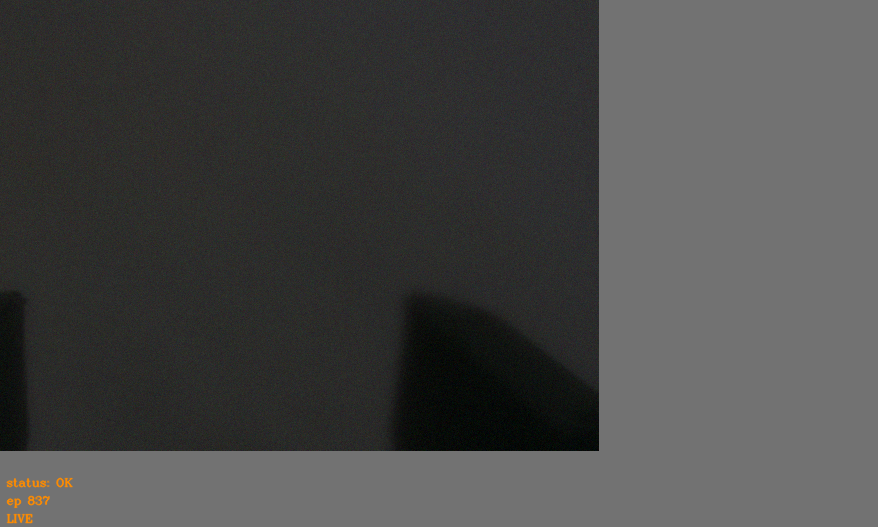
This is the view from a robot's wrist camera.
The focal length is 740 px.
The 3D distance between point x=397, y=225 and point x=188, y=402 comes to 6.7 cm.
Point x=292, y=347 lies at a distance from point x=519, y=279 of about 5.5 cm.
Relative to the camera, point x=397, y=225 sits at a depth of 18.4 cm.
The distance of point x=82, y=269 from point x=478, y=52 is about 12.7 cm.
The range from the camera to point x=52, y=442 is 14.0 cm.
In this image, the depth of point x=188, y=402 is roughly 15.0 cm.
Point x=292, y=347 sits 16.1 cm from the camera.
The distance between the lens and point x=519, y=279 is 17.9 cm.
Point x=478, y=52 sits 22.3 cm from the camera.
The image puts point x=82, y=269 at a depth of 16.5 cm.
